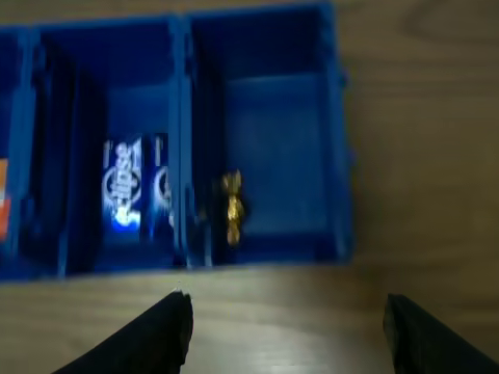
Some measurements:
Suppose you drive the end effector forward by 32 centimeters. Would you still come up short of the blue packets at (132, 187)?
no
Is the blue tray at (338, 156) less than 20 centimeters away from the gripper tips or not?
yes
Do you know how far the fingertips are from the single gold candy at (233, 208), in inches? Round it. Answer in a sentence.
Distance from the claw tips to the single gold candy at (233, 208) is estimated at 7 inches.
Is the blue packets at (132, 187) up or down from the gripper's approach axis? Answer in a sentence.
For pointing at the blue packets at (132, 187), the required vertical shift in the end effector's frame is down.
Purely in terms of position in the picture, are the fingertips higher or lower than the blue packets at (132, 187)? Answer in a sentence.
In the picture, the fingertips appear lower than the blue packets at (132, 187).
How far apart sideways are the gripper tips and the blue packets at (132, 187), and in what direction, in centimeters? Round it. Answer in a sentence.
The side-to-side move that centers the gripper on the blue packets at (132, 187) is 12 centimeters to the left.
